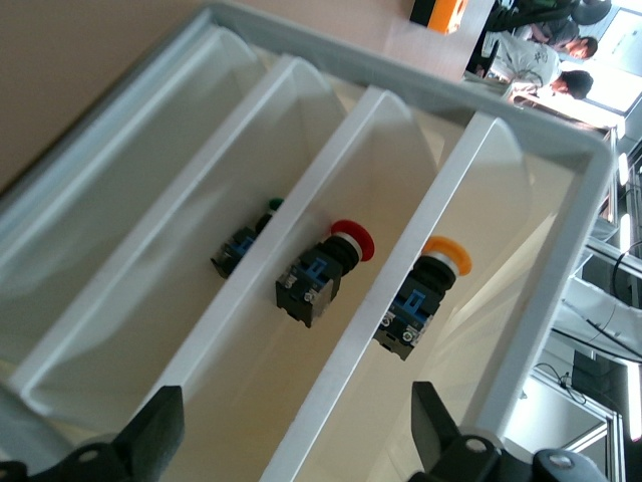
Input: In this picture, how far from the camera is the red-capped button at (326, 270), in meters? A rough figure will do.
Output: 0.22 meters
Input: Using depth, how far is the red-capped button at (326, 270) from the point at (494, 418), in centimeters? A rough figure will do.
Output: 11 centimeters
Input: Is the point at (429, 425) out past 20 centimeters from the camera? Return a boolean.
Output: false
